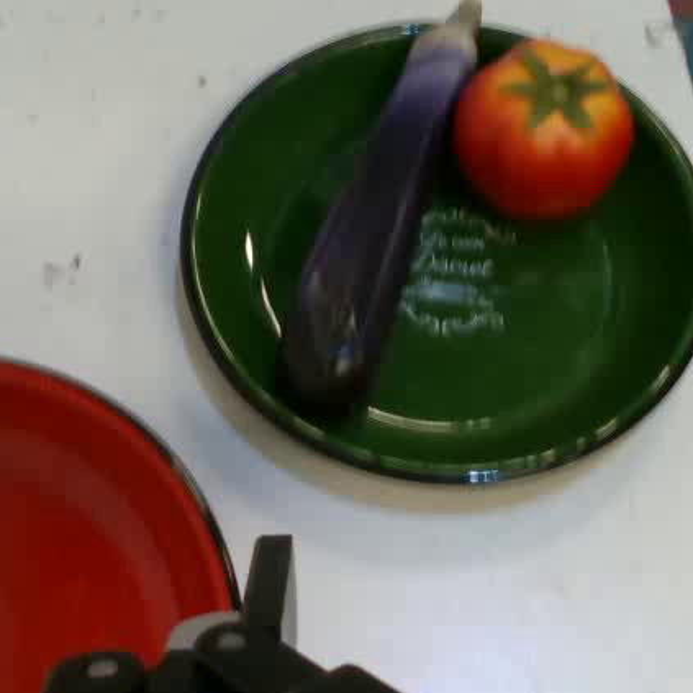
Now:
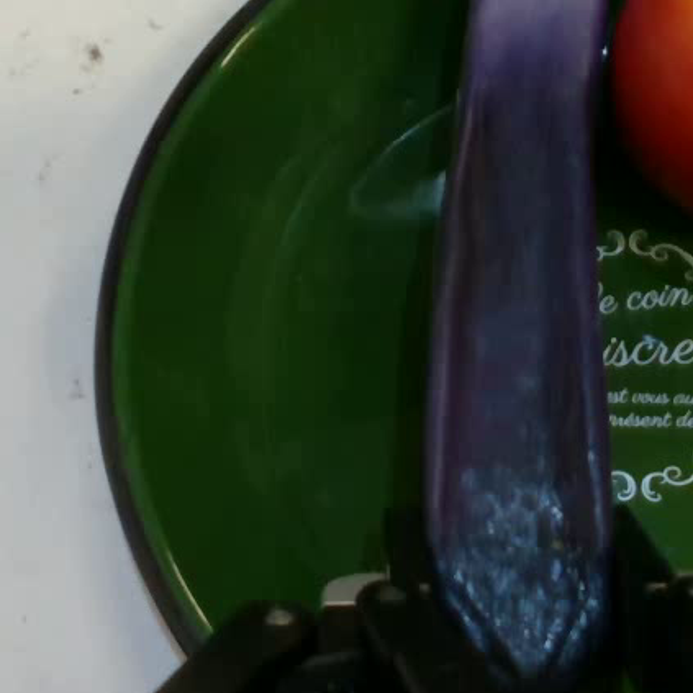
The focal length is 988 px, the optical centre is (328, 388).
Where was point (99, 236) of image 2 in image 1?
[188, 171]
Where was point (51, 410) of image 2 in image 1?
[149, 249]
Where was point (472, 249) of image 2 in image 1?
[368, 181]
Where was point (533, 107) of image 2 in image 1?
[408, 126]
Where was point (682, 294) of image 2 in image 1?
[480, 242]
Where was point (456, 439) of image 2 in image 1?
[344, 255]
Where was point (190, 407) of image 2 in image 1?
[223, 247]
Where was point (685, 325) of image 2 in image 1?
[478, 256]
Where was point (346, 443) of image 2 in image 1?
[298, 283]
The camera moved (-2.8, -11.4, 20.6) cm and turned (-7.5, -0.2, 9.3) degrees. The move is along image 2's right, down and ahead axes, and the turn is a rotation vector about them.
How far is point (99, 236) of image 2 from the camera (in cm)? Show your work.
Match in image 1: (188, 171)
Lens distortion: small
With the camera's turn undone = (188, 171) rotated by (7.5, 0.2, -9.3) degrees = (141, 58)
Disparity in y = 58 − 236 = -178 px
Pixels from centre = 58 − 388 = -330 px
Depth = (focal length × move down − pixels from centre × move ahead) / disparity = (988 × (-11.4) − (-330) × 20.6) / (-178) = (-11263.2 − (-6798)) / (-178) = -4465.2 / (-178) = 25.1 cm
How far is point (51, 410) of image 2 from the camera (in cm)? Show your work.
Match in image 1: (149, 249)
Lens distortion: small
With the camera's turn undone = (149, 249) rotated by (7.5, 0.2, -9.3) degrees = (117, 146)
Disparity in y = 146 − 410 = -264 px
Pixels from centre = 146 − 388 = -242 px
Depth = (focal length × move down − pixels from centre × move ahead) / disparity = (988 × (-11.4) − (-242) × 20.6) / (-264) = (-11263.2 − (-4985.2)) / (-264) = -6278 / (-264) = 23.8 cm
